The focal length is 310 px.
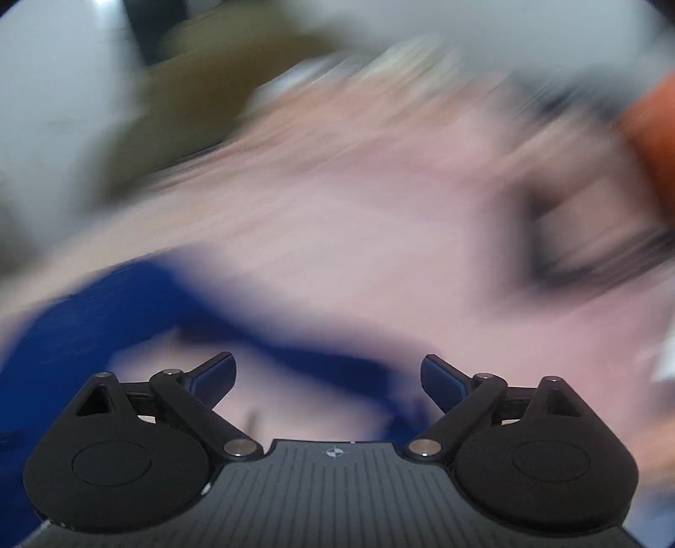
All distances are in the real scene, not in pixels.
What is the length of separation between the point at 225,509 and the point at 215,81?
1.743 meters

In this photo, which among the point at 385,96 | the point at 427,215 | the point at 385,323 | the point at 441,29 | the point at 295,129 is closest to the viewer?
the point at 385,323

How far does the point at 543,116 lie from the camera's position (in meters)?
0.301

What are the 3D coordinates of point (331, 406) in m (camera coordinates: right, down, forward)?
(-0.001, 0.068, 0.164)

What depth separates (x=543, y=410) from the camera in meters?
0.064

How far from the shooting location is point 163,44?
1.092 m

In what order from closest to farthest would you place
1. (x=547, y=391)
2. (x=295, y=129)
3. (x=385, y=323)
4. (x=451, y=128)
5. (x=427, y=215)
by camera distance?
(x=547, y=391), (x=385, y=323), (x=427, y=215), (x=451, y=128), (x=295, y=129)

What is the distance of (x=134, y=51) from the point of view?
1021 mm

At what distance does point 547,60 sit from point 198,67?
71.60 inches

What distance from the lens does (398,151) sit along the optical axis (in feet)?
1.310

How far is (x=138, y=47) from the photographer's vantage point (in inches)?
40.26

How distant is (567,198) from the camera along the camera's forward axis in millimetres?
247

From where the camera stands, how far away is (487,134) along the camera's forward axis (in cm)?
33.1

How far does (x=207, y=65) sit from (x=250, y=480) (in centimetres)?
175.8

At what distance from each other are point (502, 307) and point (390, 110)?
449mm

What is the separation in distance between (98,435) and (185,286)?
0.274 m

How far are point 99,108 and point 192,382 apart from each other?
5.633 ft

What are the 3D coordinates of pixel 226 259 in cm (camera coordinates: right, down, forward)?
(-11.4, -2.6, 32.2)

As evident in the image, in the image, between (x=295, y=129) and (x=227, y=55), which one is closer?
(x=295, y=129)

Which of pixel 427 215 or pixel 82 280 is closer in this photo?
pixel 427 215

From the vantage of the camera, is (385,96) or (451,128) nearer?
(451,128)

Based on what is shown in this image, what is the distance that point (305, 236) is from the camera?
31.4cm

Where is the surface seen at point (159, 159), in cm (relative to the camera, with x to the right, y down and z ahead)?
(-86.7, -62.0, 130.8)
